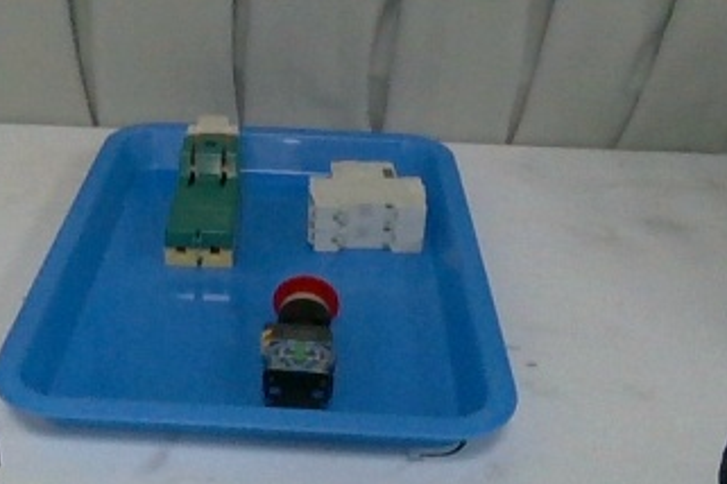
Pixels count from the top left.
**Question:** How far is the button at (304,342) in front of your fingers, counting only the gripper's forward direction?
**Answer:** ~0.308 meters

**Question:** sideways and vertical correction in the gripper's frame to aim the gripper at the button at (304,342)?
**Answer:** right: 0.015 meters and down: 0.224 meters

